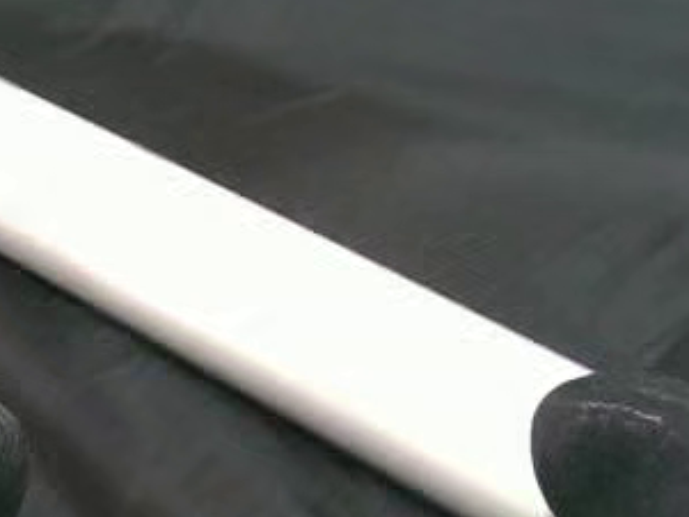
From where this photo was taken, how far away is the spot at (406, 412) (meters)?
About 0.114 m.
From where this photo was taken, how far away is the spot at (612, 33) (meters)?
About 0.200 m.
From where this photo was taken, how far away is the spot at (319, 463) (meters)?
About 0.127 m.
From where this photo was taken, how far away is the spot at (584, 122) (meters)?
About 0.174 m.
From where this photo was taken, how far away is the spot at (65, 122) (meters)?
About 0.154 m.
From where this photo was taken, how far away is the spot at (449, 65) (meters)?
About 0.188 m.
